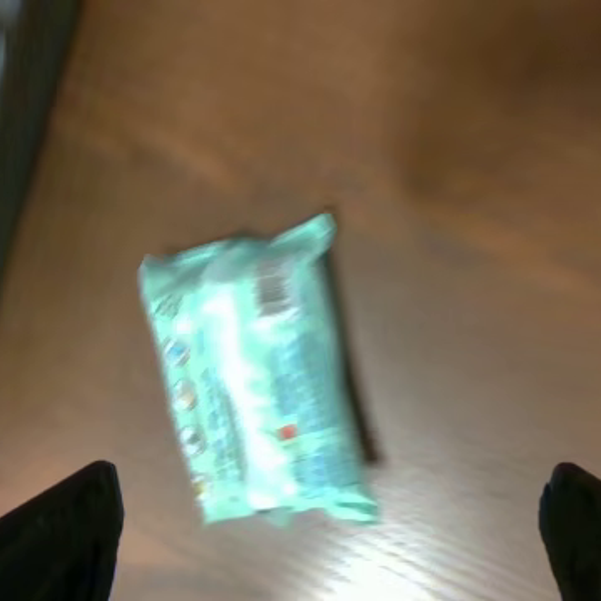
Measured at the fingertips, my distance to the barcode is 144 mm.
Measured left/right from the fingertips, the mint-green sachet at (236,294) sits 39 mm left.
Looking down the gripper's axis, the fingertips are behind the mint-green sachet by 141 mm.
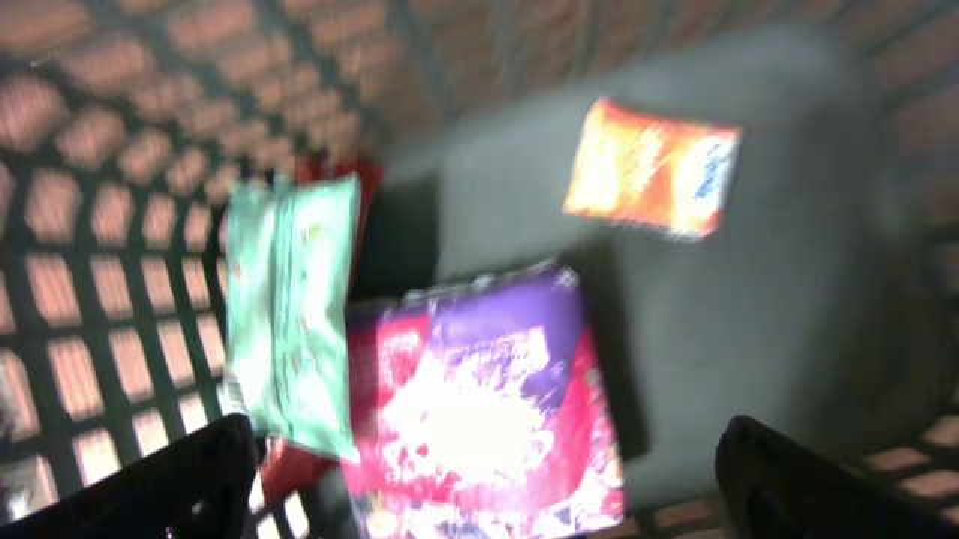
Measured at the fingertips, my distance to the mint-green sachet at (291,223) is 178 mm.
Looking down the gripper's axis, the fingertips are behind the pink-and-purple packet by 96 mm.
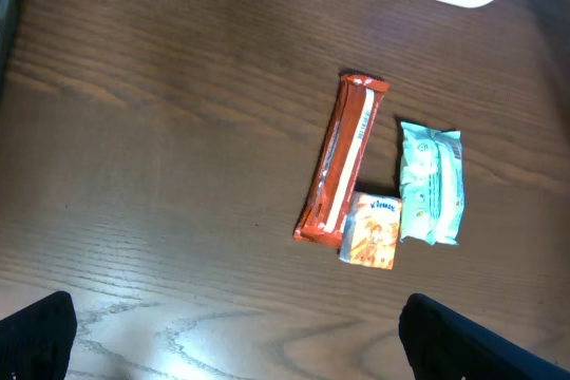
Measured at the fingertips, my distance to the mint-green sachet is 321 mm.
